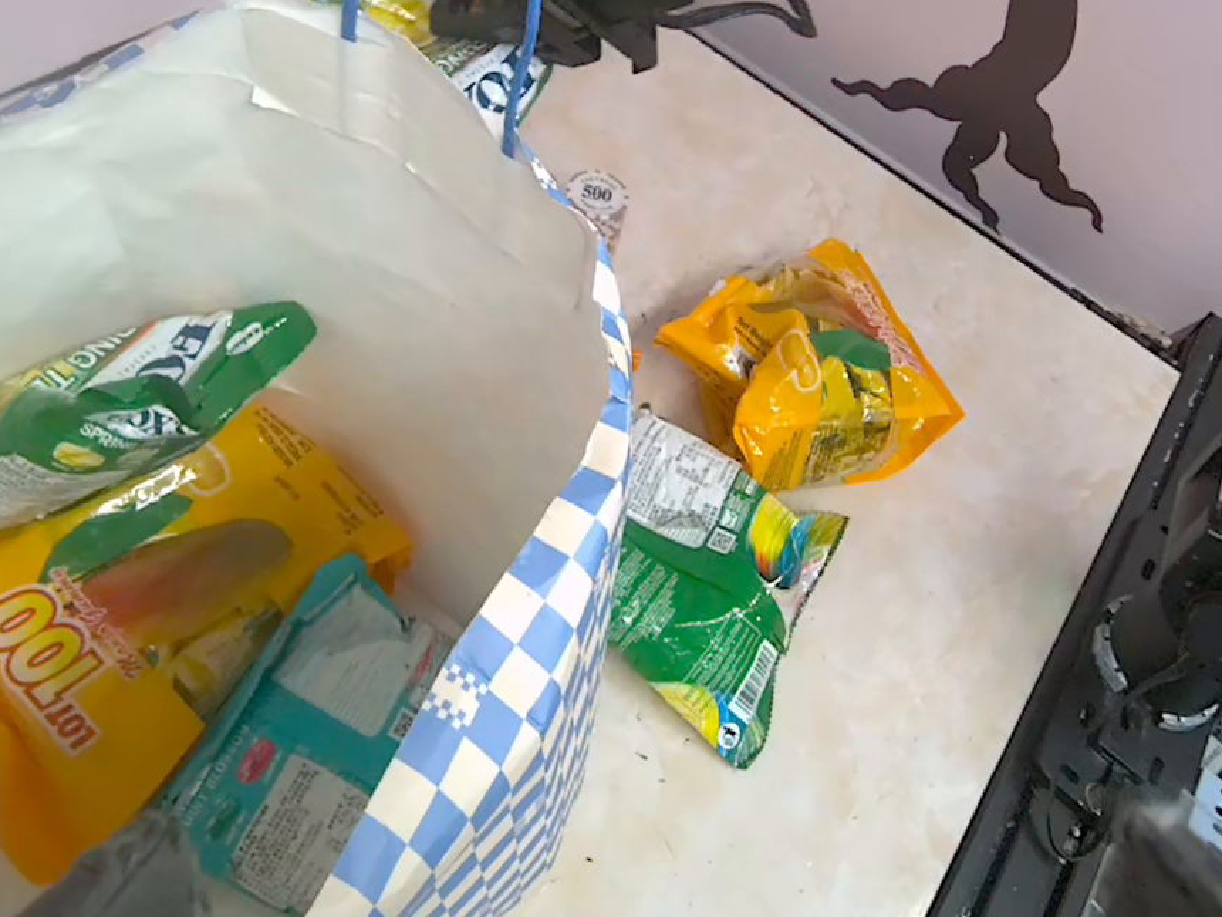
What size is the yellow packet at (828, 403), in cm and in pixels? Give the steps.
Real size ≈ 13.9 cm
Opposite edges: (744, 275), (877, 478)
Size in the image = √((877 - 744)² + (478 - 275)²) = 243 px
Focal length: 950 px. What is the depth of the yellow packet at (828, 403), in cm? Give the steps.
Depth = focal length · real size / size in the image = 950 · 13.9 / 243 = 54.3 cm
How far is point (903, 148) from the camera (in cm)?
85.3
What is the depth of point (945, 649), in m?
0.54
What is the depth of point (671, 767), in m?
0.47
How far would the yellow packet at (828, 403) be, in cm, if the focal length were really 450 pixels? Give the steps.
Depth = focal length · real size / size in the image = 450 · 13.9 / 243 = 25.7 cm
